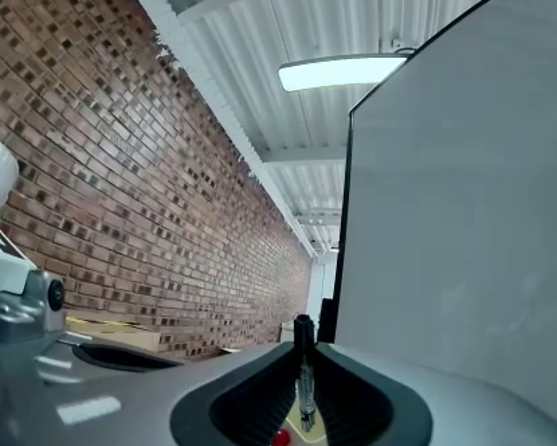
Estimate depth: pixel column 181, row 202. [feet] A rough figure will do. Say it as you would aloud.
five feet

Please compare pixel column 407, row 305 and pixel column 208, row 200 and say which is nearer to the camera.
pixel column 407, row 305

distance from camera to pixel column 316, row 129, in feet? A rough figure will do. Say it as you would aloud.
seven feet

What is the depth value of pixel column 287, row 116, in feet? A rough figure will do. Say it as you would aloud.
seven feet

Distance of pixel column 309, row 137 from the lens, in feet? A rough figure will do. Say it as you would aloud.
eight feet

